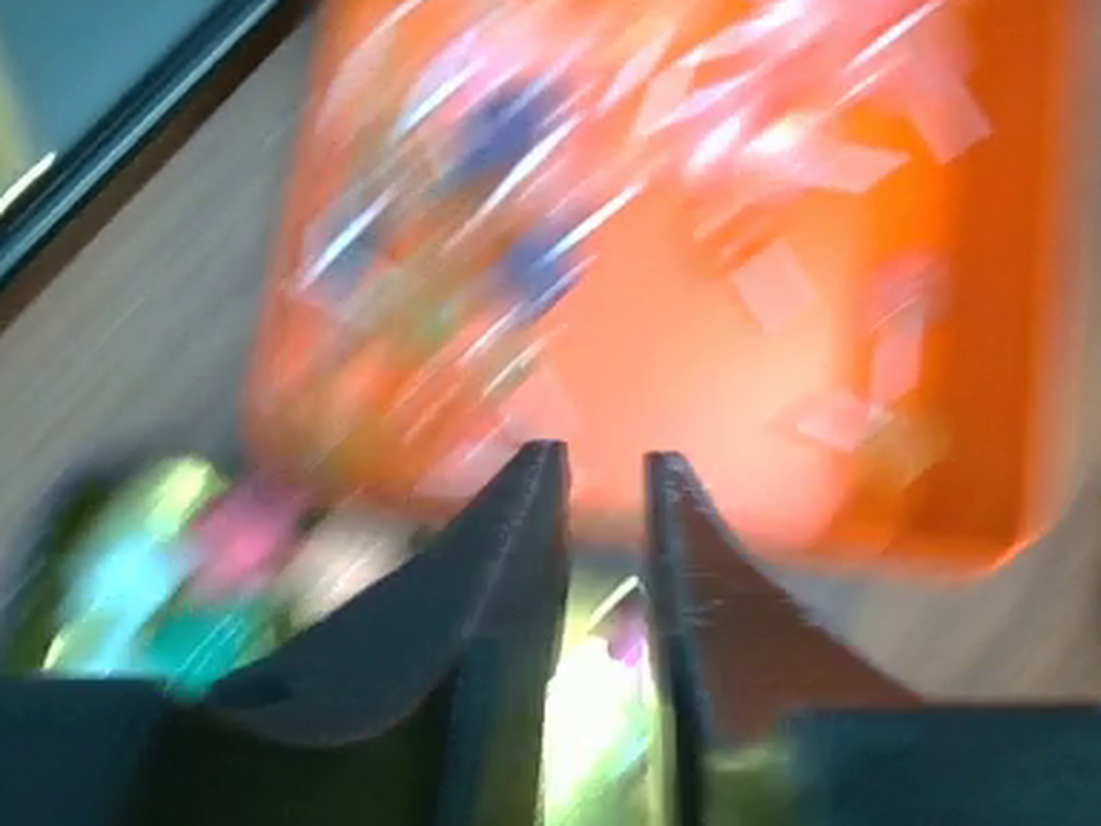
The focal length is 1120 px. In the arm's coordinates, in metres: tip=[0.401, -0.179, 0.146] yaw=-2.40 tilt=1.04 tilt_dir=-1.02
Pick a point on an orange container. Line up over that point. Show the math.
Orange container: at (658, 362)
Where the gripper would land: (455, 474)
Offset right in the image ≈ 0.053 m
Offset up in the image ≈ 0.029 m
Image right, in the arm's axes = (cos(yaw), sin(yaw)) = (cos(-2.40), sin(-2.40)) = (-0.737, -0.675)
Image up, in the arm's axes = (-sin(yaw), cos(yaw)) = (0.675, -0.737)
Move = offset right · image right + offset up · image up = 0.053 · (-0.737, -0.675) + 0.029 · (0.675, -0.737) = (-0.019, -0.057) m
New position = tip + move = (0.401, -0.179) + (-0.019, -0.057) = (0.382, -0.236) m
Distance to move = √((-0.019)² + (-0.057)²) = 0.060 m
Lined up before moving (within 0.02 m)? 0.060 ≥ 0.02, so no
